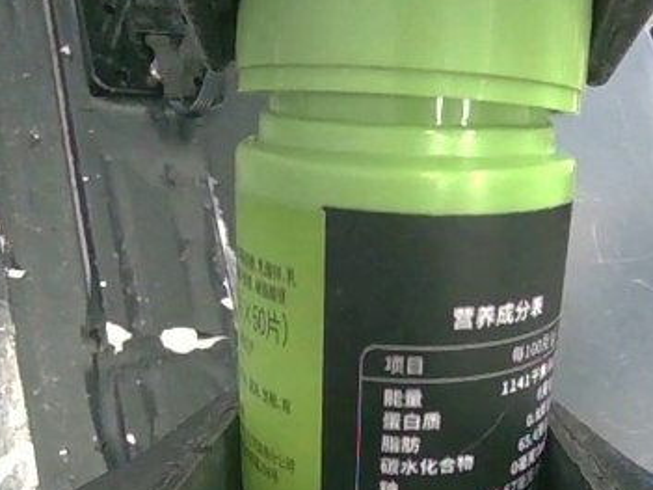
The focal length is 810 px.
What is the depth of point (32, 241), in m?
0.352
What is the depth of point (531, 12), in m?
0.094
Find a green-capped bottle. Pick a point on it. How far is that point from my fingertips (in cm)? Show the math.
Where the fingertips would meet: pixel (387, 411), depth ≈ 14.9 cm
Green-capped bottle: pixel (412, 28), depth ≈ 9.0 cm
Forward = object depth - fingertip depth = 9.0 - 14.9 = -5.9 cm
Right of the fingertips ≈ 0.4 cm
Down from the fingertips ≈ -5.0 cm
Distance = √(forward² + right² + down²) = √((-5.9)² + 0.4² + (-5.0)²) = 7.7 cm
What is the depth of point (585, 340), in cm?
51.2
